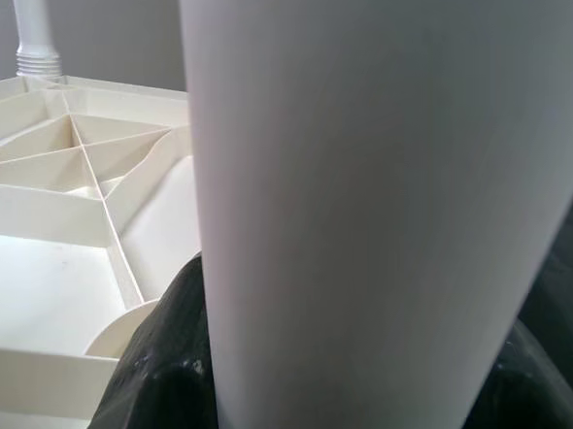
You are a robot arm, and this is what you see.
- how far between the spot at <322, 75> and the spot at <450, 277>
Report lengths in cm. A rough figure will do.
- 3 cm
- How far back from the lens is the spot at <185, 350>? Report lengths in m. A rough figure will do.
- 0.06 m
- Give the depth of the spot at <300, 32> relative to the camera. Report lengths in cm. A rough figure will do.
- 4 cm
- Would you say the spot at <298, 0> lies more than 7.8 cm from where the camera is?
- No
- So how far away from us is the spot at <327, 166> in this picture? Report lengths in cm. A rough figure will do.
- 5 cm
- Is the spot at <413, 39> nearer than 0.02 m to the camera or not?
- No
